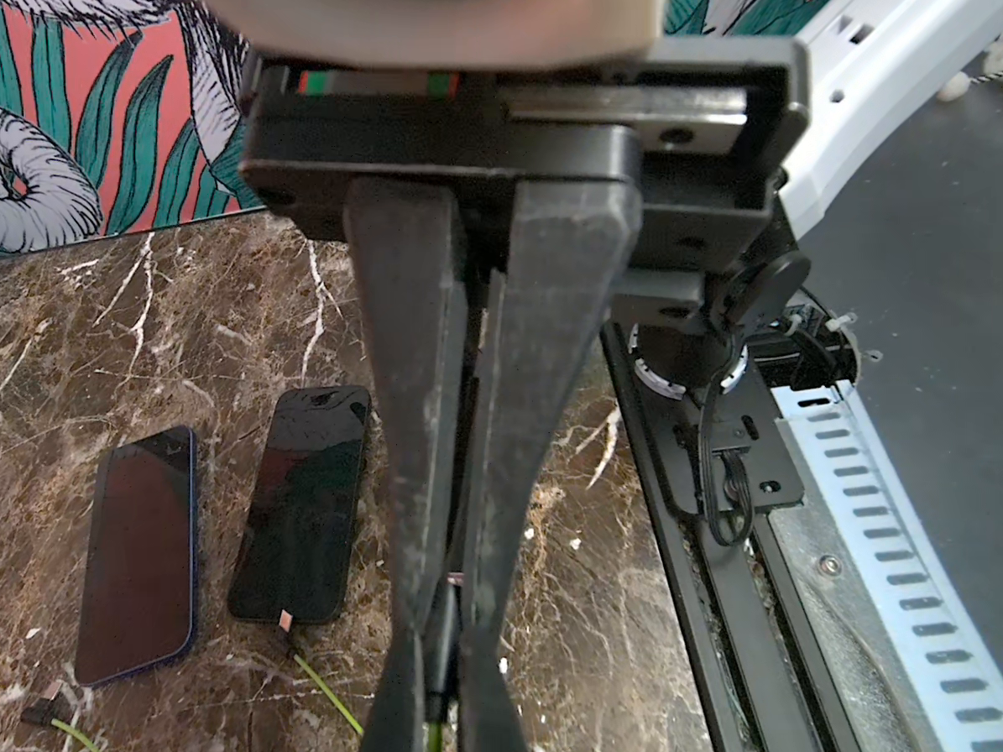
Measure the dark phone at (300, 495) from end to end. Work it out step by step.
Physical span ≈ 13.9 cm
Edges: (284, 610), (315, 389)
Apparent span = √((315 - 284)² + (610 - 389)²) = 223 px
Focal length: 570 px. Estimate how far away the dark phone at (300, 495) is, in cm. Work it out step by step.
Depth = focal length × physical span / apparent span = 570 × 13.9 / 223 = 35.5 cm
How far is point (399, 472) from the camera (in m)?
0.097
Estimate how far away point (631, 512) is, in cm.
33.0
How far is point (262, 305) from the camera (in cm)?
49.3
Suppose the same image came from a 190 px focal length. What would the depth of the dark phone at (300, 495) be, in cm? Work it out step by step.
Depth = focal length × physical span / apparent span = 190 × 13.9 / 223 = 11.8 cm
